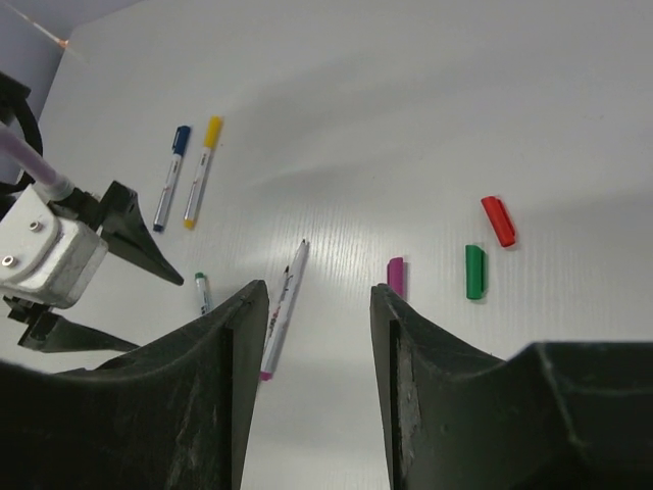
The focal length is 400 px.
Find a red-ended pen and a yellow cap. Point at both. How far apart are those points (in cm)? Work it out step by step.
Red-ended pen: at (504, 229), depth ≈ 30.5 cm
Yellow cap: at (216, 123), depth ≈ 48.4 cm
Gap across the image ≈ 30.3 cm
Depth gap = 48.4 - 30.5 = 17.9 cm
Straight-line distance = √(gap across the image² + depth gap²) = √(30.3² + 17.9²) = 35.2 cm
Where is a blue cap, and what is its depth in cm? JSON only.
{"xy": [180, 143], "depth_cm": 49.8}
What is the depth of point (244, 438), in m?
0.115
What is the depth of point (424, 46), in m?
0.399
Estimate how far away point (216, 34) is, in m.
0.550
